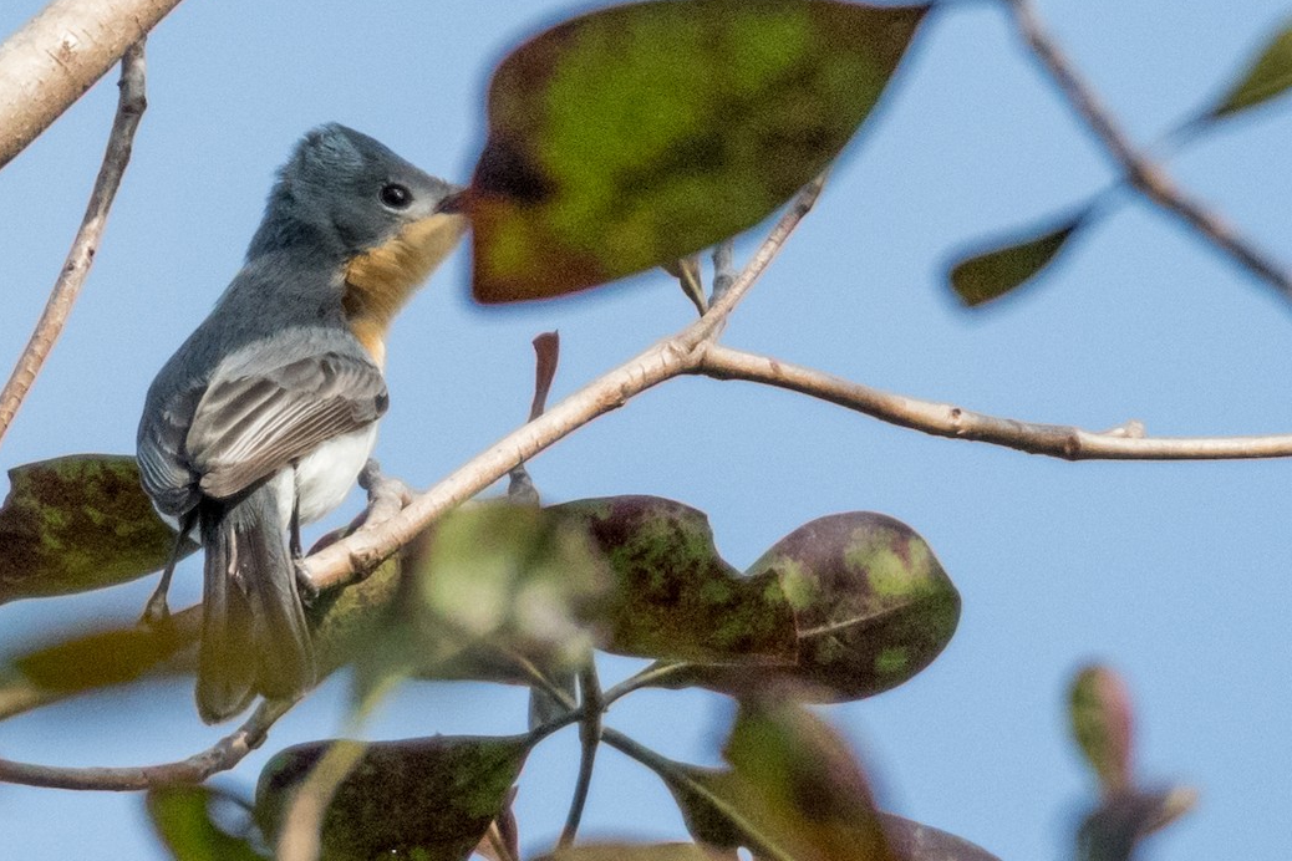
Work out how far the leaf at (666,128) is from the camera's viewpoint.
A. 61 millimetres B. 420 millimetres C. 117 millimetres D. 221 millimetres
B
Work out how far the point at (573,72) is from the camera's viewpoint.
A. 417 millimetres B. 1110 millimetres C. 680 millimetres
A
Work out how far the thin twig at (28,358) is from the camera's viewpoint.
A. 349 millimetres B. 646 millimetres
B
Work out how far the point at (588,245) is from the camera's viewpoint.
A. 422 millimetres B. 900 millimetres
A
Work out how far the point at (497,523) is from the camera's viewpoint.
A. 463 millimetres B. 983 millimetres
A
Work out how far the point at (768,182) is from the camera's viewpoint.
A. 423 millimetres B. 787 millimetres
A
